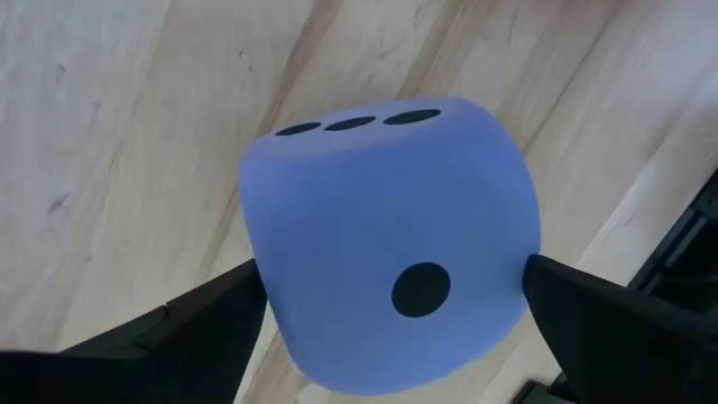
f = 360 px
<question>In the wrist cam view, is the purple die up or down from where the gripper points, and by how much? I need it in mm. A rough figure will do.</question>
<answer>Up by 16 mm.</answer>
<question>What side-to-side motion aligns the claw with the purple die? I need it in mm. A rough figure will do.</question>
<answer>Left by 4 mm.</answer>
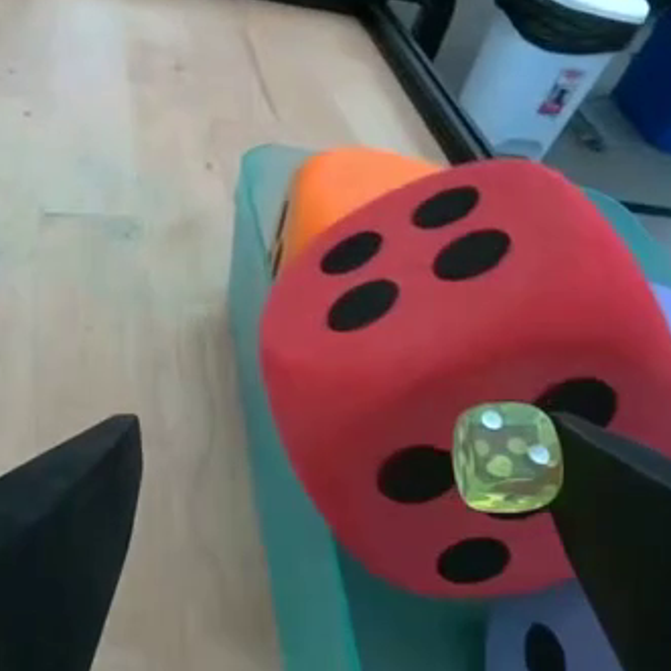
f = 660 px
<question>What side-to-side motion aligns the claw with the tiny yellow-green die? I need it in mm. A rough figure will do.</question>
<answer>Right by 25 mm.</answer>
